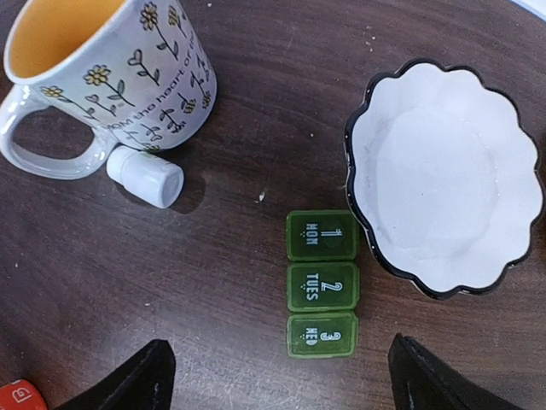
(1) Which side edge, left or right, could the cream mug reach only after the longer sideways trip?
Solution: right
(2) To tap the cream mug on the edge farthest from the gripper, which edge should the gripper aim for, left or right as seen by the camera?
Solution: left
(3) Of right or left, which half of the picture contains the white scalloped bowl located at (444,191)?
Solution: right
